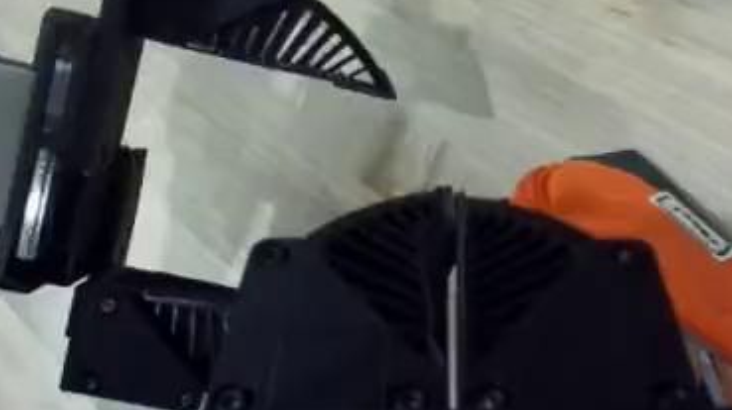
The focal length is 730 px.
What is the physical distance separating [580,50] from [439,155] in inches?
3.66

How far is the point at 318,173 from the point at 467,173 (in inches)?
3.76

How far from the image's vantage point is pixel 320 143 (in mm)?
431

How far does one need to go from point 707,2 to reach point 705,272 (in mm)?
142

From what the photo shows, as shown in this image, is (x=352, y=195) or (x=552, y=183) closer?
(x=552, y=183)

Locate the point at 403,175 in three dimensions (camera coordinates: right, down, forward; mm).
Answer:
(21, -17, 400)

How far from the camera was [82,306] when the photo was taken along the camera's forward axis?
29.0cm

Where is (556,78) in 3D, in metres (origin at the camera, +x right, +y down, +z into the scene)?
(0.096, -0.064, 0.355)

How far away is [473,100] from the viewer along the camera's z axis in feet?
1.25

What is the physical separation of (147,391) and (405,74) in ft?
0.69

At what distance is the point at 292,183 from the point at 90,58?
191mm

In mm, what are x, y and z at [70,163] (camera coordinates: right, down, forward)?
(-104, -15, 271)

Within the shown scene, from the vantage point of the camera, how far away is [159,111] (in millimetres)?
502

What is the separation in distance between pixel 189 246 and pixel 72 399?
0.14 metres

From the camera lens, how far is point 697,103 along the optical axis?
0.32 m

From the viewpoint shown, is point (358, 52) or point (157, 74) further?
point (157, 74)

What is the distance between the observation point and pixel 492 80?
0.37 meters

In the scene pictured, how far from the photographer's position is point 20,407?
0.56 metres

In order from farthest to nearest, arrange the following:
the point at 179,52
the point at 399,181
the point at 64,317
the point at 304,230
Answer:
the point at 64,317 > the point at 179,52 > the point at 304,230 > the point at 399,181

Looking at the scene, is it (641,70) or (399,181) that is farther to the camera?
(399,181)

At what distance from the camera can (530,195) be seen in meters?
0.30

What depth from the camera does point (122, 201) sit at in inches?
12.38

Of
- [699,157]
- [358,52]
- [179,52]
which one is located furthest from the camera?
[179,52]
